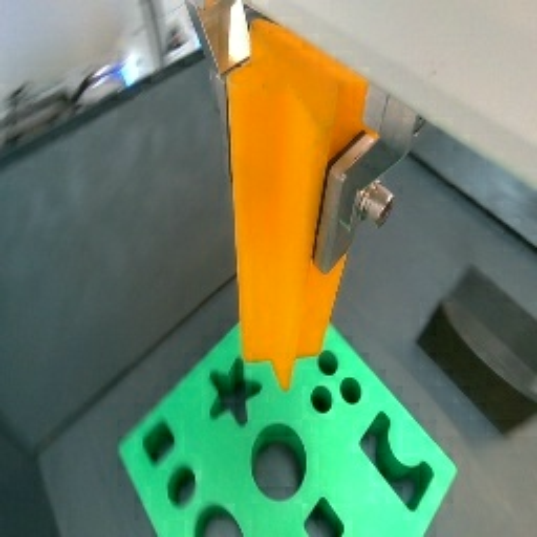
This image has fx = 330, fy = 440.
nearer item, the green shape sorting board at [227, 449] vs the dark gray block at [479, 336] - The green shape sorting board.
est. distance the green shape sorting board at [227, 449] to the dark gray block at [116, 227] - 22.7 cm.
